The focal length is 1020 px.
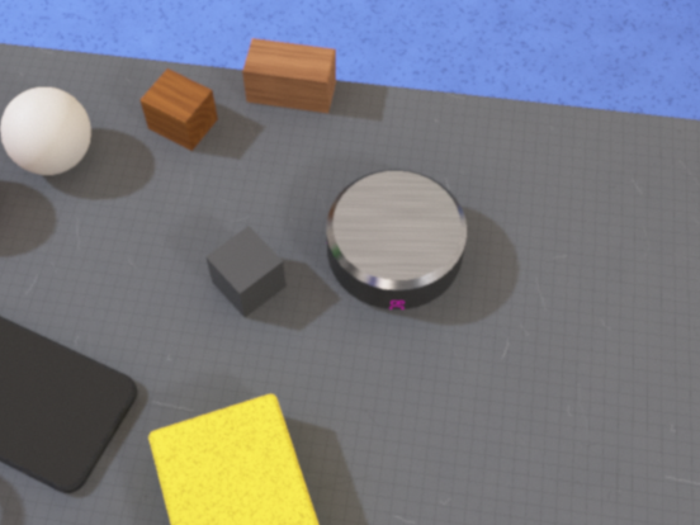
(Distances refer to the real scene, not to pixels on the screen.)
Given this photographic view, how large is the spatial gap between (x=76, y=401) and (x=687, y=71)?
5.201 feet

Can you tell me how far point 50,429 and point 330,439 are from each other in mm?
161

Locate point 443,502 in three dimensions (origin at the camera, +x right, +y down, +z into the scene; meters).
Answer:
(0.051, 0.133, 0.569)

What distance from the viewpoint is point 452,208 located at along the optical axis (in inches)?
24.40

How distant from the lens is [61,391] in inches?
23.26

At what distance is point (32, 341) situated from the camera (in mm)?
606

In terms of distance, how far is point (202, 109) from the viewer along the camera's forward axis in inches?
26.26

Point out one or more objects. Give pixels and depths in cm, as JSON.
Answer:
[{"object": "can", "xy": [396, 239], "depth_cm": 61.0}, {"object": "phone", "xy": [0, 388], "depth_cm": 59.1}]

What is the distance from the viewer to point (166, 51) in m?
1.923

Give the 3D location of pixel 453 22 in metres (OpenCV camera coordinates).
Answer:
(0.198, -0.461, 1.956)

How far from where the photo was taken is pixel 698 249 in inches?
25.46

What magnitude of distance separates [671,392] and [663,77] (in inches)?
55.50

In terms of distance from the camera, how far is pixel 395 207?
62.0cm

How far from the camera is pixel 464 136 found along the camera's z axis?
0.689 meters
